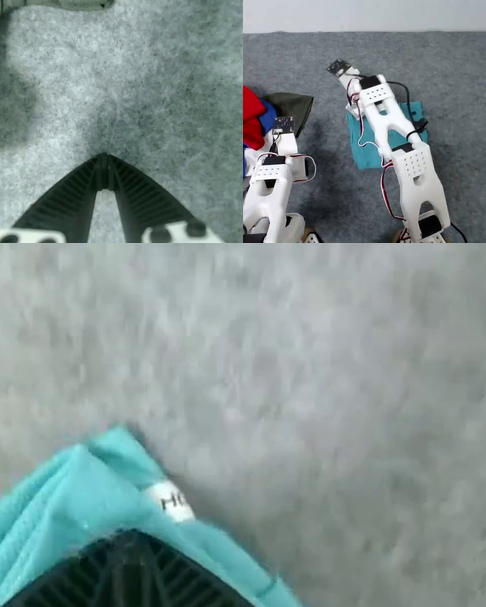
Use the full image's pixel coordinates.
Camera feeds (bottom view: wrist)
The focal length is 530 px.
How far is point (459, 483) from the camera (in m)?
0.131
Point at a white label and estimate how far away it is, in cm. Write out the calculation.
Location: (170, 500)
Opposite edges: (154, 483), (191, 520)
Span in pixels = sqrt((191 - 154)^2 + (520 - 483)^2) = 52 px
Actual span ≈ 1.2 cm
Distance from the camera = focal length * actual span / span in pixels = 530 * 1.2 / 52 = 12.2 cm
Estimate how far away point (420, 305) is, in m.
0.121
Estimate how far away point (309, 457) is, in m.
0.126
